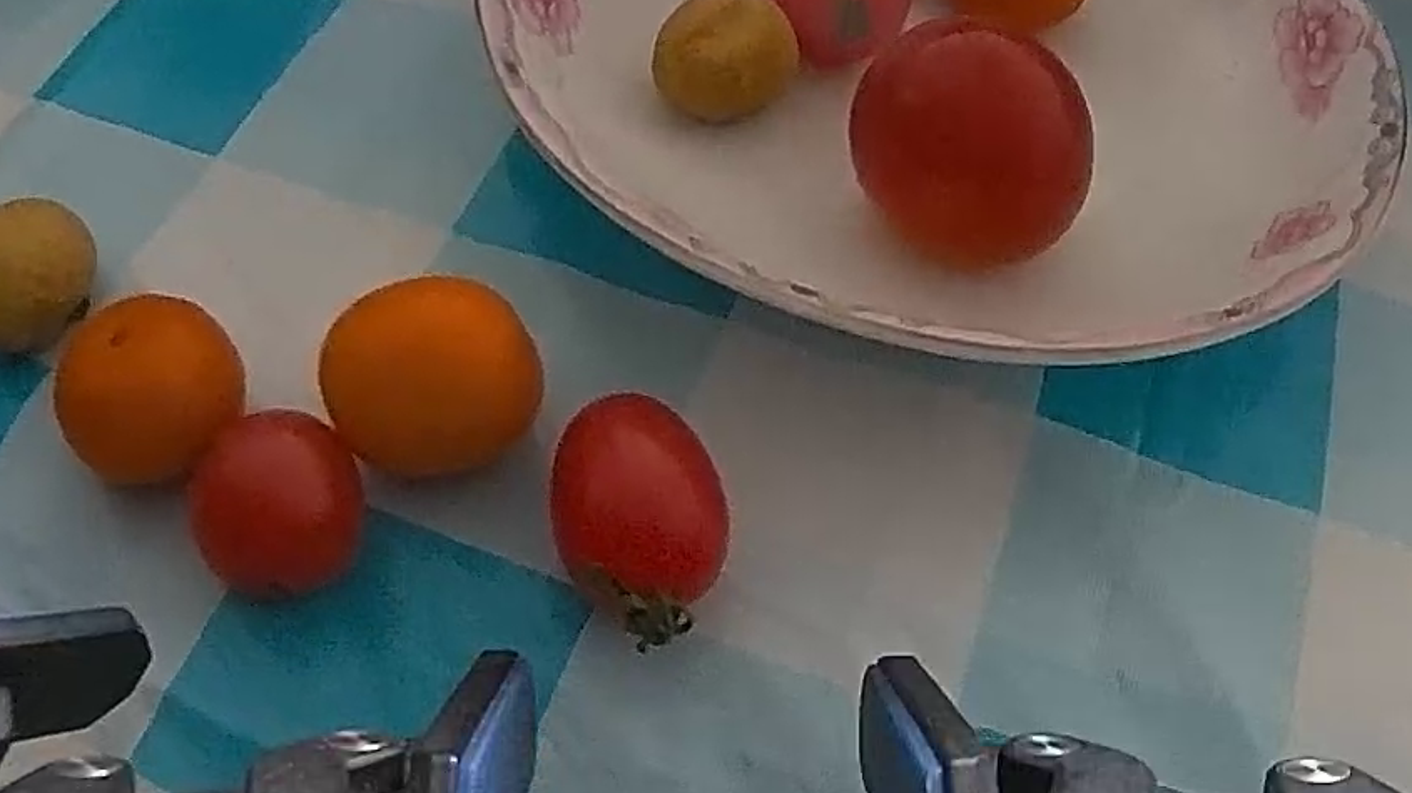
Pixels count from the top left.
1. What would you say the width of the oblong red tomato located at column 639, row 501 is, in metres? Roughly is fine. Tell me briefly.
The oblong red tomato located at column 639, row 501: about 0.03 metres.
2. camera to the round orange fruit located at column 149, row 388 distance pls
(Unit: metres) Roughly is fine. Tell me briefly.
The round orange fruit located at column 149, row 388 sits about 0.18 metres away.
3. Estimate how far the round red tomato located at column 276, row 498 lies from the large tomato located at column 970, row 139 in the physical scene. (Unit: metres) Roughly is fine. Tell me briefly.
The distance is about 0.12 metres.
4. Distance of the large tomato located at column 970, row 139 from the lens, in metres? Roughly is fine. Tell me briefly.
Approximately 0.19 metres.
5. From this vantage point, how far off is the yellow-green fruit located at column 20, row 272, in metres? Roughly is fine. Tell me briefly.
That's 0.20 metres.
6. Checking: how far is the oblong red tomato located at column 639, row 501 from my camera right now, in metres? Roughly is fine. Tell me briefly.
It's roughly 0.17 metres from the lens.
7. Width of the large tomato located at column 970, row 139 please. (Unit: metres) Roughly is fine. Tell me briefly.
Probably around 0.04 metres.
8. Kindly provide the distance between the round orange fruit located at column 149, row 388 and the yellow-green fruit located at column 20, row 272. (Unit: metres) Roughly is fine. Tell me briefly.
Roughly 0.04 metres in a straight line.
